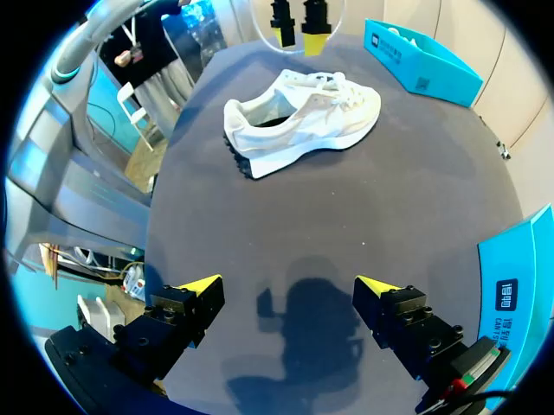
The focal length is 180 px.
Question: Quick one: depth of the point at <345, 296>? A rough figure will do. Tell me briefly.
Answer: I'd estimate 217 mm.

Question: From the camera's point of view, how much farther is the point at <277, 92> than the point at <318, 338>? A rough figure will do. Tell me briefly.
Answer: Something like 33 mm.

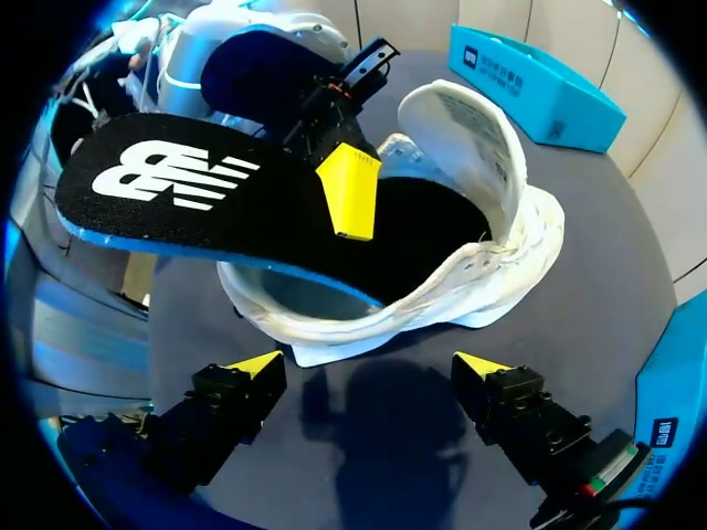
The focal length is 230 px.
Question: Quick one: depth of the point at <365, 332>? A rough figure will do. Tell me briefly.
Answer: I'd estimate 108 mm.

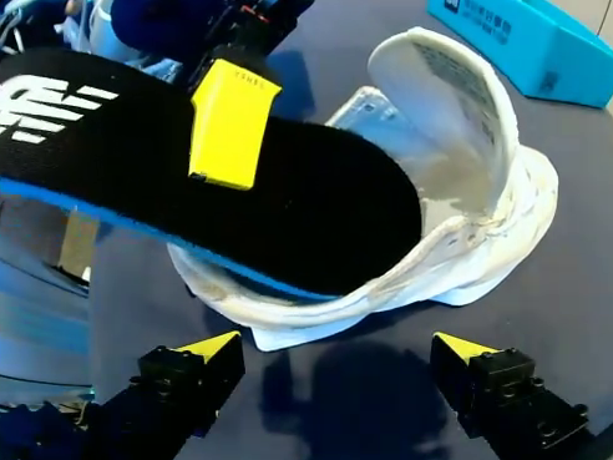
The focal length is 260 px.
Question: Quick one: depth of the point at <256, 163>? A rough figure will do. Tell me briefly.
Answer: I'd estimate 78 mm.

